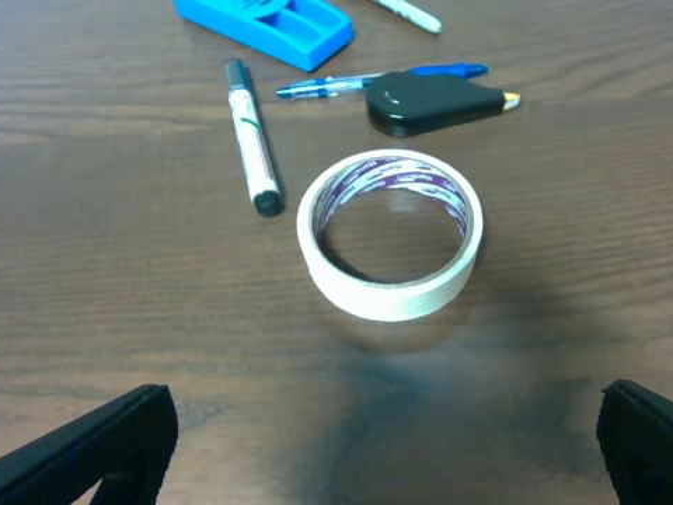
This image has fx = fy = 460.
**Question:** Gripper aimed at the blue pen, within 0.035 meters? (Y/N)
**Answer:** N.

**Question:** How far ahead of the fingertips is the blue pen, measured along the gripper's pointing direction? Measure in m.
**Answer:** 0.250 meters.

